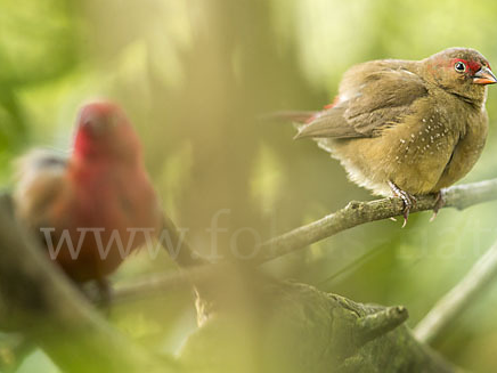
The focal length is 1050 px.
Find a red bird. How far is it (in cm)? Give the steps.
Location: (89, 195)
Endpoints: (80, 282), (100, 102)
Apparent size = sqrt((100 - 80)^2 + (282 - 102)^2) = 181 px
Actual size ≈ 6.3 cm
Distance = focal length * actual size / apparent size = 1050 * 6.3 / 181 = 36.5 cm
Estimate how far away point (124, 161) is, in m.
0.371
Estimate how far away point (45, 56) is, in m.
0.437
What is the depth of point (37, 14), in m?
0.430
